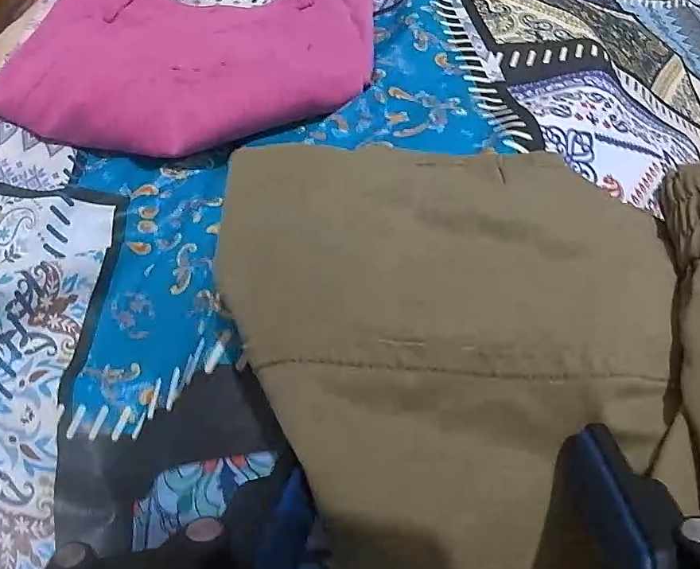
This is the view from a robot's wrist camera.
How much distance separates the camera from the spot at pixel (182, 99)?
0.258 m

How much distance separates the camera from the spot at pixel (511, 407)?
0.104 m

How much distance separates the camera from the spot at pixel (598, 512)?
0.078 m

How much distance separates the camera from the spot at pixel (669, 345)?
0.115 m

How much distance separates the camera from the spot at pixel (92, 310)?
0.203 m

